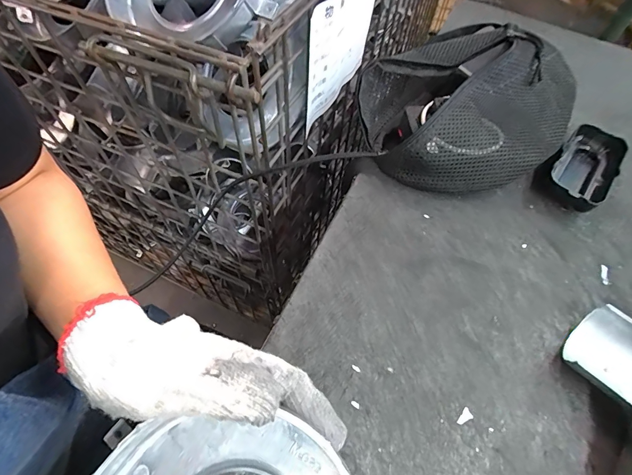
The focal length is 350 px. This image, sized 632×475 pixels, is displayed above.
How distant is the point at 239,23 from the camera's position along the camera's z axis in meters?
0.30

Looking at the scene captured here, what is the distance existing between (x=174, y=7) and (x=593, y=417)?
1.728ft

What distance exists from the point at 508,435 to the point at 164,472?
22.5 cm

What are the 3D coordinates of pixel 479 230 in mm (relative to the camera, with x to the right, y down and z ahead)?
(151, -6, 326)

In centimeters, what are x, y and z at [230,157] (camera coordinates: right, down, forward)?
(-10.3, -9.6, 42.5)

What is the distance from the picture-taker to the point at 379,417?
24.6 centimetres

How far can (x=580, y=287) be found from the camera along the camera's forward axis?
30.2 cm

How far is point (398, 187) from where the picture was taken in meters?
0.35

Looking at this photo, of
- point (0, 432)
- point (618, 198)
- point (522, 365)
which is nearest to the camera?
point (0, 432)

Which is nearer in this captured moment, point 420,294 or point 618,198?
point 420,294

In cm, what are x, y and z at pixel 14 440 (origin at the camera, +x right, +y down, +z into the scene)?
(-14.9, 10.0, 17.4)

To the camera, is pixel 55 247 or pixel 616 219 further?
pixel 616 219

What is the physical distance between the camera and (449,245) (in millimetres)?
320

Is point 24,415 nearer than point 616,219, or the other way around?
point 24,415

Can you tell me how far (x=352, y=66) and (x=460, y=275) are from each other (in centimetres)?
40.1

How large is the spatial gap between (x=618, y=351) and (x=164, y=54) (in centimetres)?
43.2

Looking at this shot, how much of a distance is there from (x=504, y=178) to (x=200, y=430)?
1.095 feet

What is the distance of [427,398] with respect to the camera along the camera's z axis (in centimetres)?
25.4

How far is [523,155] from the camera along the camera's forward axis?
0.34 m

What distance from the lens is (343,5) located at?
0.42m

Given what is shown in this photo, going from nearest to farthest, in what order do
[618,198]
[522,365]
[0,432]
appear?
[0,432] → [522,365] → [618,198]

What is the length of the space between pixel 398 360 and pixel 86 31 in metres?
0.41

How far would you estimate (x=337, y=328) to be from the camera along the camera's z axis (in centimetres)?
27.4
